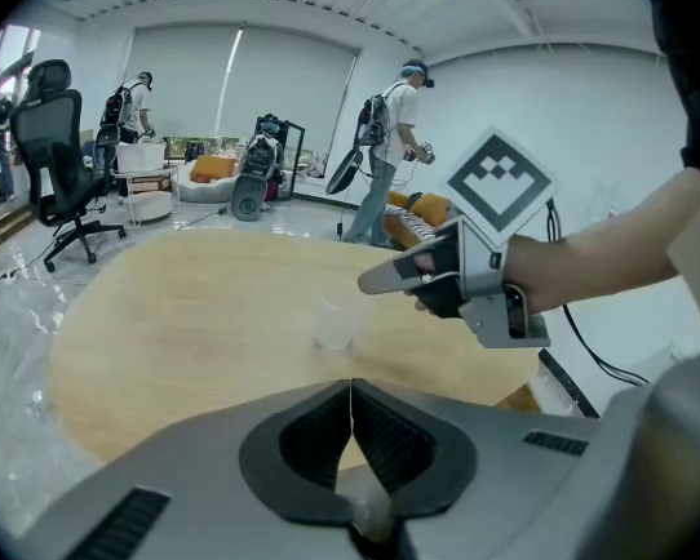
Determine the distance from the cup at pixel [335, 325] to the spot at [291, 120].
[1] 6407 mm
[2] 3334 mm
[2] 3334 mm
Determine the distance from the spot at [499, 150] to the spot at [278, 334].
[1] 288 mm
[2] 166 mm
[1] 288 mm
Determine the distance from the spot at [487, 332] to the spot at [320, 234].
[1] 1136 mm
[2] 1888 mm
[2] 1888 mm
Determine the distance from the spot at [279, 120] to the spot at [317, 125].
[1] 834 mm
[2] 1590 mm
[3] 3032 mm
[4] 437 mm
[1] 834 mm
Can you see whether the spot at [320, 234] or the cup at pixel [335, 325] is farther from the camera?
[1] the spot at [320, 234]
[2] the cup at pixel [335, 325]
[1] the spot at [320, 234]
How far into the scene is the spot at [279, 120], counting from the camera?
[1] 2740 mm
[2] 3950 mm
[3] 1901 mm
[3] 1901 mm
